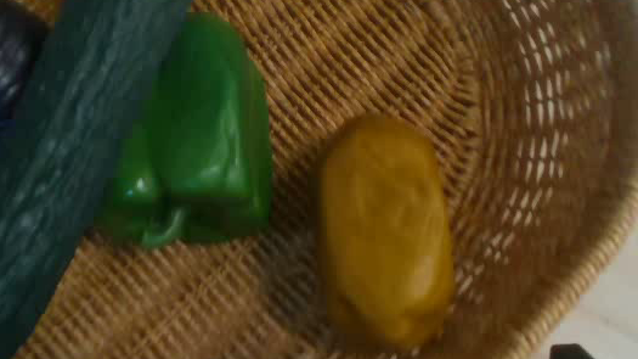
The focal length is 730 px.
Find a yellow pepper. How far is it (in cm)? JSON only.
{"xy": [385, 234], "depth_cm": 25.3}
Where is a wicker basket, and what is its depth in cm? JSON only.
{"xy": [509, 60], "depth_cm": 32.3}
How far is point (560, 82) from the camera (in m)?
0.304
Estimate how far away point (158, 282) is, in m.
0.304
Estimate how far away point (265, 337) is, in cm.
30.2
